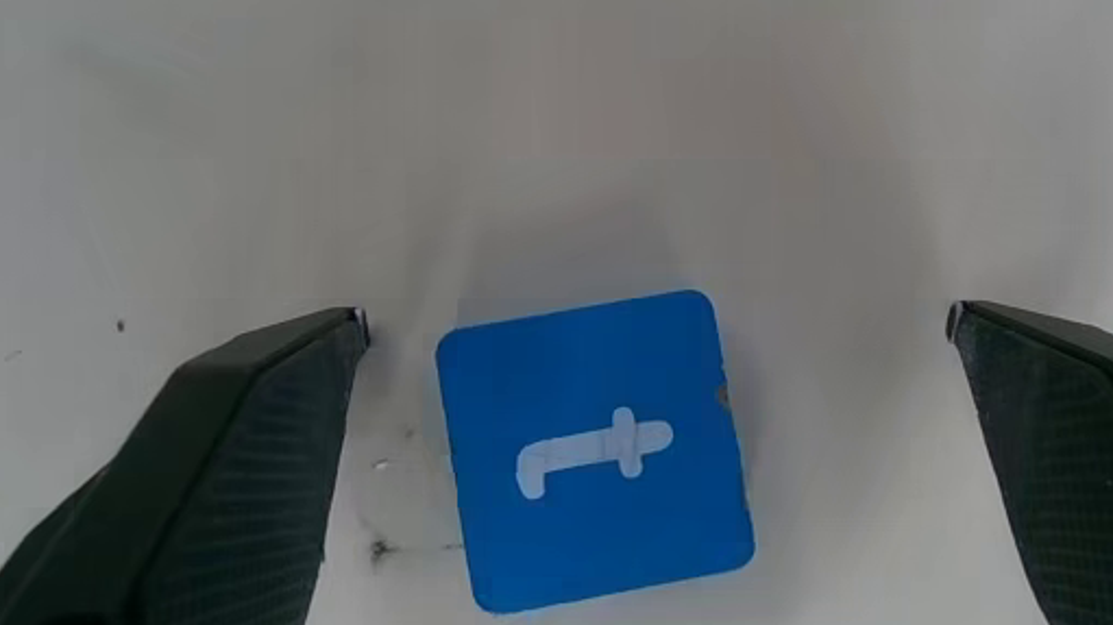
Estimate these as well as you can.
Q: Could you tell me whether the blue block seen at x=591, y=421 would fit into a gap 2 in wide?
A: yep
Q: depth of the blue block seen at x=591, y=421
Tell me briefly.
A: The distance between the lens and the blue block seen at x=591, y=421 is 3.6 in.
